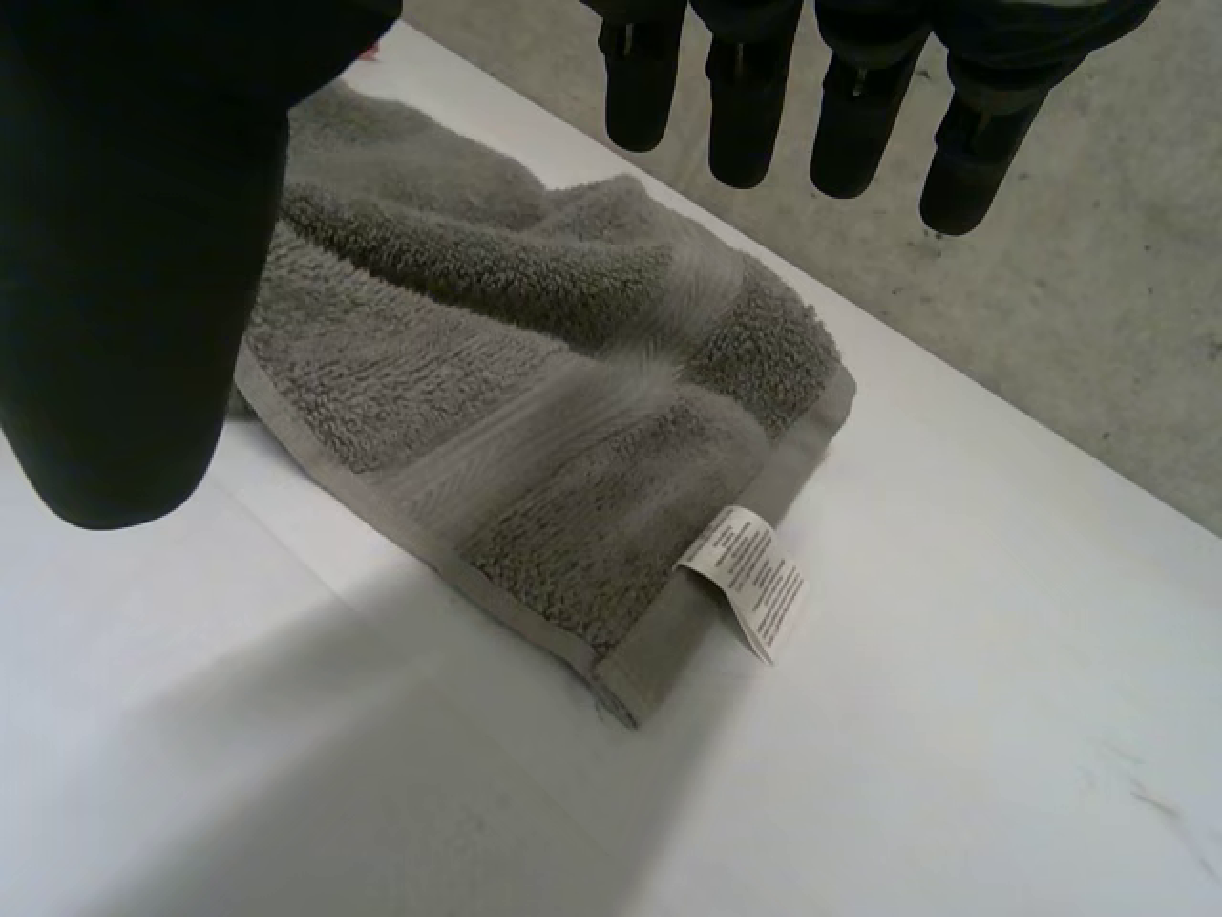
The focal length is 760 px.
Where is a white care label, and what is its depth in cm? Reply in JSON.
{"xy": [749, 579], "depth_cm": 23.7}
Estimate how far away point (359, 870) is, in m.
0.14
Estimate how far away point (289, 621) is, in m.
0.17
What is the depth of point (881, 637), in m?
0.26
